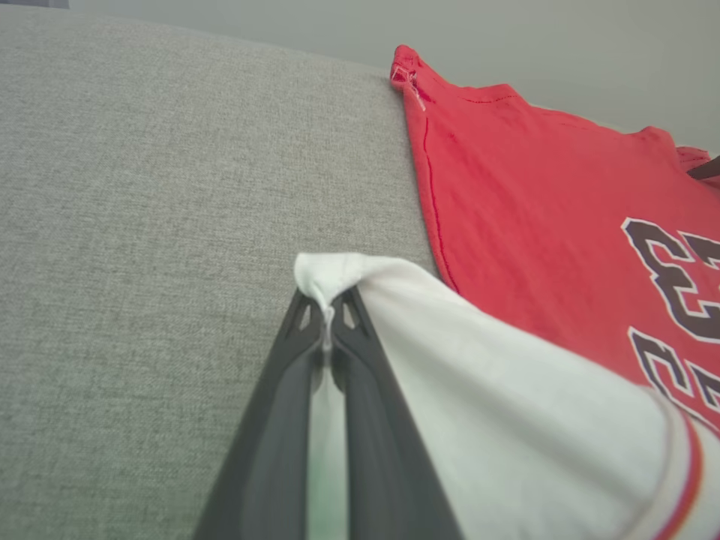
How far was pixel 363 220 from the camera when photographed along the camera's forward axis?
0.573ft

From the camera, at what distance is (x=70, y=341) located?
0.352ft

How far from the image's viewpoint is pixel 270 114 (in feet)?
0.678

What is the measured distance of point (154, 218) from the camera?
0.142 metres

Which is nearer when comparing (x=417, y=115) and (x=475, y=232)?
(x=475, y=232)

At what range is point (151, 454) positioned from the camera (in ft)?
0.326

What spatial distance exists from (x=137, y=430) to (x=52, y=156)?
0.132 meters

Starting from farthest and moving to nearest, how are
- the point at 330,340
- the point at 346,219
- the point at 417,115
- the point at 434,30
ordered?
1. the point at 434,30
2. the point at 417,115
3. the point at 346,219
4. the point at 330,340

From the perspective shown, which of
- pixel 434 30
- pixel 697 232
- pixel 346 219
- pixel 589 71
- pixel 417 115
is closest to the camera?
pixel 346 219

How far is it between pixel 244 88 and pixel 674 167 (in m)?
0.359

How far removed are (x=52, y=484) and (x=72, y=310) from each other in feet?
0.175

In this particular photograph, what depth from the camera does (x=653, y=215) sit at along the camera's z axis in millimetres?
255

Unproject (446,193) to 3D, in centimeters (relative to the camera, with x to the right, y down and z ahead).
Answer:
(4.5, -4.1, 19.9)

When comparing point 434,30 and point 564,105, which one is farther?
point 564,105

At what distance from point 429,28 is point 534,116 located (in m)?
0.285

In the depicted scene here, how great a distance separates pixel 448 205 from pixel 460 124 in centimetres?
9.4

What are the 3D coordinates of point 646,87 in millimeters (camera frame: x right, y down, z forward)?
(429, -275, 577)

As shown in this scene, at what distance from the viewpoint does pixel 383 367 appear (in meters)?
0.075

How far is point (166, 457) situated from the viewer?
0.100 meters

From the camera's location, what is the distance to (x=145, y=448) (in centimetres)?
9.9

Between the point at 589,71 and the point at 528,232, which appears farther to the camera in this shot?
the point at 589,71

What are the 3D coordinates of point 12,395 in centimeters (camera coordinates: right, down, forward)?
(-10.3, 3.8, 9.5)

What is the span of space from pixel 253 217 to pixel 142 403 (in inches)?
3.34
